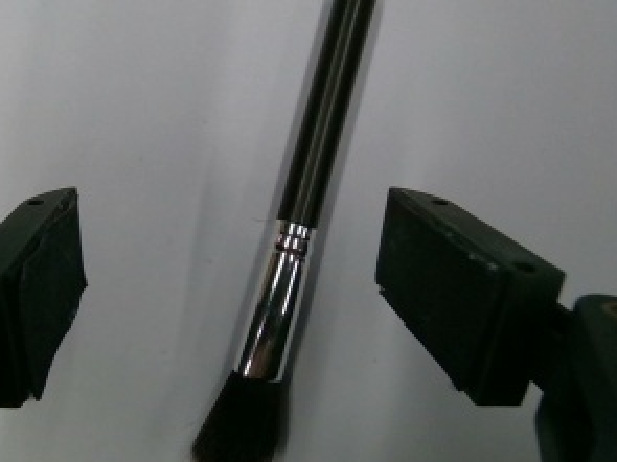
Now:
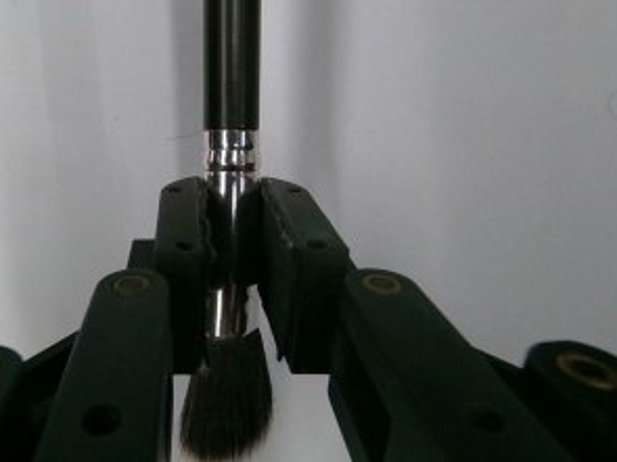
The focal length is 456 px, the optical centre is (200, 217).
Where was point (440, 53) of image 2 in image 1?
out of view
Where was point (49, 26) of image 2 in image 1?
out of view
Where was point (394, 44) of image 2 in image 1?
out of view
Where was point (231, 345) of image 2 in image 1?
on the gripper
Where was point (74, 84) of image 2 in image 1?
out of view
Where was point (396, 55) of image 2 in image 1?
out of view
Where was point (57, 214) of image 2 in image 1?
out of view
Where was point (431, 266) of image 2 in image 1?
out of view
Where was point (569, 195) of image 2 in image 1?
out of view
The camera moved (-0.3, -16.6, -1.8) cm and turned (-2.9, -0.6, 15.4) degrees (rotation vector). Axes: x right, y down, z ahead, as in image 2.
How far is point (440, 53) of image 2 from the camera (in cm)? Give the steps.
Match in image 1: out of view, so can't triangulate
Depth by eye: about 13.3 cm
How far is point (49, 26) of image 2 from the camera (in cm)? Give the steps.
Match in image 1: out of view, so can't triangulate
Depth by eye: about 14.8 cm
